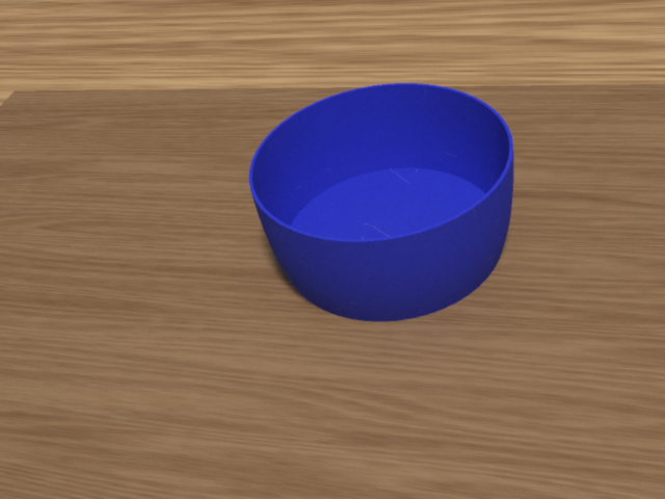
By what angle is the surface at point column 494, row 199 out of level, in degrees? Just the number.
89
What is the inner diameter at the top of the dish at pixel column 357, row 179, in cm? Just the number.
9.2
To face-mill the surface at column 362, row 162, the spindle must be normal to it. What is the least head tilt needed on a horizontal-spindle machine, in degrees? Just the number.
11
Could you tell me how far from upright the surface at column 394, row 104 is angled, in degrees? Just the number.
1
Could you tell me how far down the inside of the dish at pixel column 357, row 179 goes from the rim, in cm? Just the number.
3.8
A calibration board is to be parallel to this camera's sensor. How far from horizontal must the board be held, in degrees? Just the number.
49
